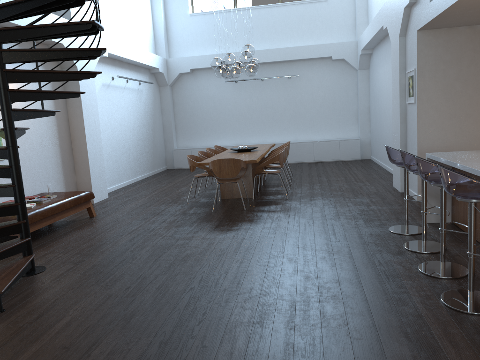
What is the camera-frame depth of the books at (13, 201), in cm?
586.6
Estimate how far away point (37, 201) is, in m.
5.831
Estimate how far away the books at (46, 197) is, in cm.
611.9
